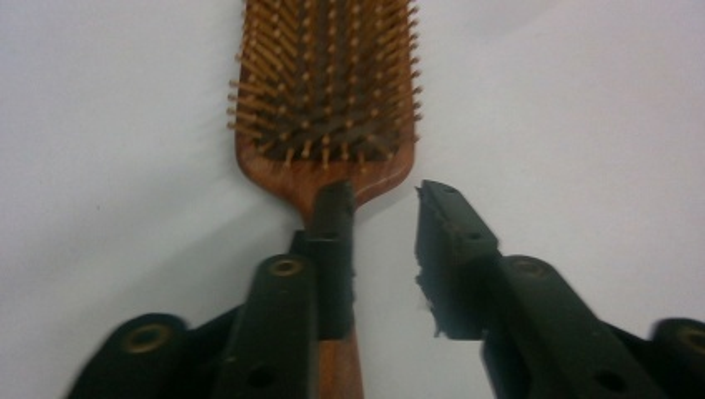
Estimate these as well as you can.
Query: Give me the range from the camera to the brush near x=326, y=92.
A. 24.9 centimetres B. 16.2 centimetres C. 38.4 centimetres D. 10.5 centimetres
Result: B. 16.2 centimetres
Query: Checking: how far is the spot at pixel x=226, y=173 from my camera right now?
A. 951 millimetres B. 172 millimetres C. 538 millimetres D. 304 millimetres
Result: B. 172 millimetres
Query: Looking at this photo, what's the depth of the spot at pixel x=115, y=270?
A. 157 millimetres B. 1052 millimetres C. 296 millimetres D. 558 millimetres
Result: A. 157 millimetres
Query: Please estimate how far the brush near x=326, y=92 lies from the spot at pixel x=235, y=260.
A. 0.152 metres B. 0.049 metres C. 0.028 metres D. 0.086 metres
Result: D. 0.086 metres
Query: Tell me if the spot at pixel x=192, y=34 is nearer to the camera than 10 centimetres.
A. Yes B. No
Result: B. No
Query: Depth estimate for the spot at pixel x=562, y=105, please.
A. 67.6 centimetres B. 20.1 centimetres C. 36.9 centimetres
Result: B. 20.1 centimetres
